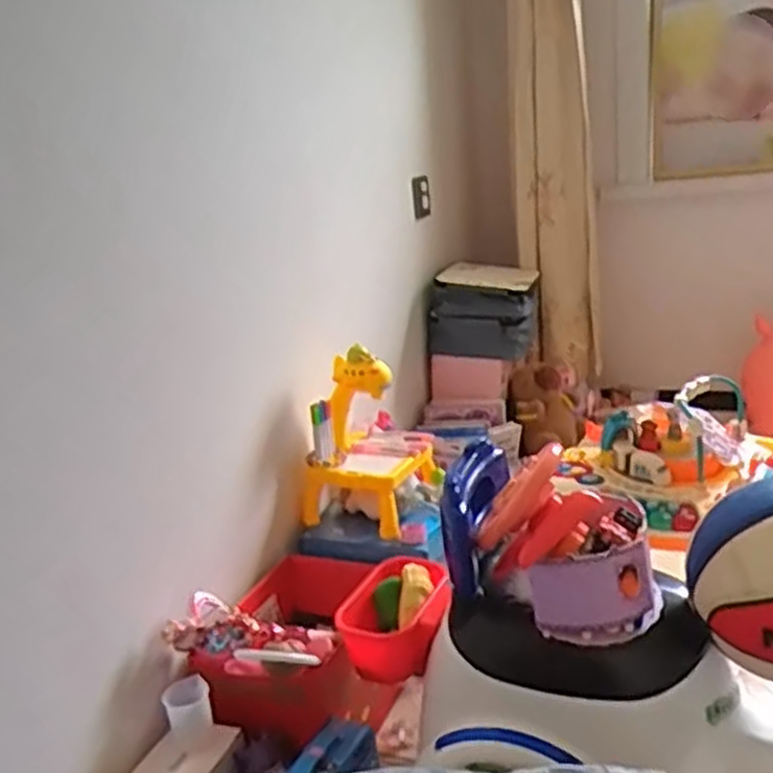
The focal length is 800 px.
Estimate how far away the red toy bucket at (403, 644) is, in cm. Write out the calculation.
Endpoints: (392, 558), (392, 684)
Actual span ~ 16.7 cm
Span in pixels = 684 - 558 = 126 px
Depth = focal length * actual span / span in pixels = 800 * 16.7 / 126 = 106.0 cm
